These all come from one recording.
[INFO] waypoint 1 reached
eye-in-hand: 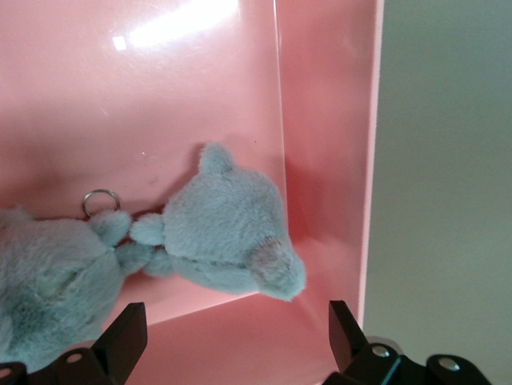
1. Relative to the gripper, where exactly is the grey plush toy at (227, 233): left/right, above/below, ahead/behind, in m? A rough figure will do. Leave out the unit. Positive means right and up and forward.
(-0.01, 0.03, 0.03)
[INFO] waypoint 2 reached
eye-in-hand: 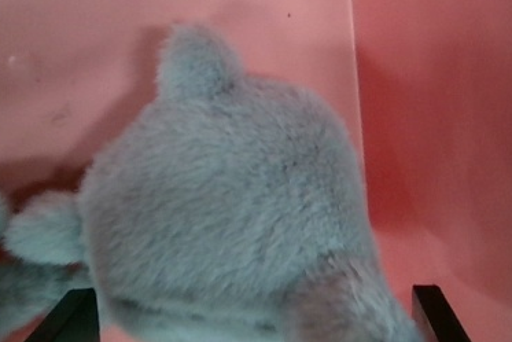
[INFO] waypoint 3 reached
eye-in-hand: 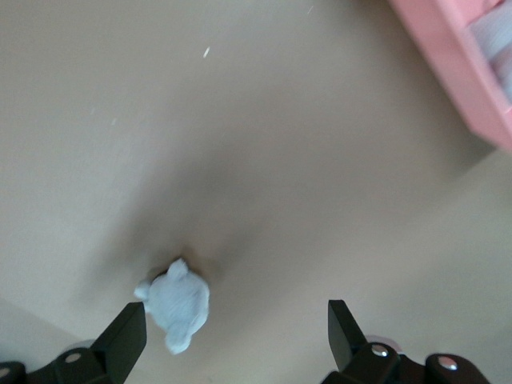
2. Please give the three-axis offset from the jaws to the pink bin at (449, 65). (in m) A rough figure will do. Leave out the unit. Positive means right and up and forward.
(0.20, 0.17, 0.15)
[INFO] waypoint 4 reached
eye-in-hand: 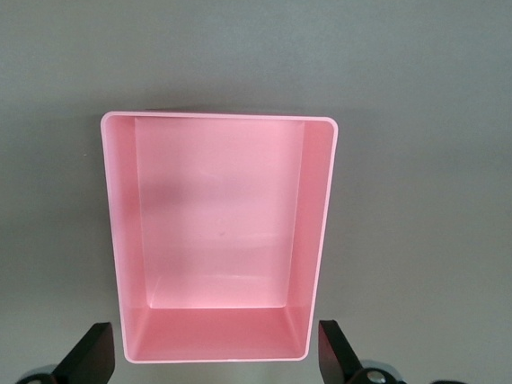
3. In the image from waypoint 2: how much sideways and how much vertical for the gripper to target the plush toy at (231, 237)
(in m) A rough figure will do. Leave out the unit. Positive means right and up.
(0.00, 0.03)
